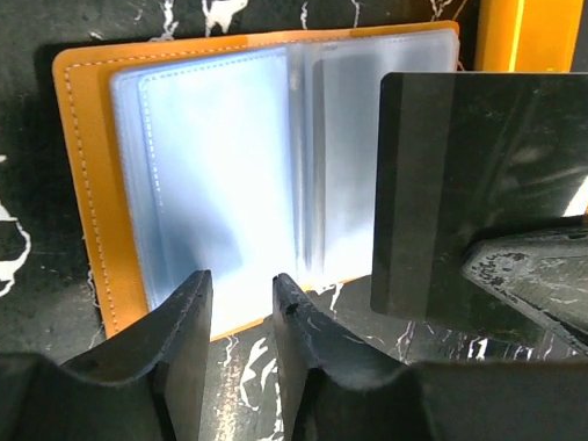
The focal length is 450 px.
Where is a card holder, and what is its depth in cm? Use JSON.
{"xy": [248, 149], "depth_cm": 15.0}
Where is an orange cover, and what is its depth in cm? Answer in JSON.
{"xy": [84, 71], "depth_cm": 12.4}
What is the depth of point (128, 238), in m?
0.146
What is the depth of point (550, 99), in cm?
11.1
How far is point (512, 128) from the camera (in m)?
0.116
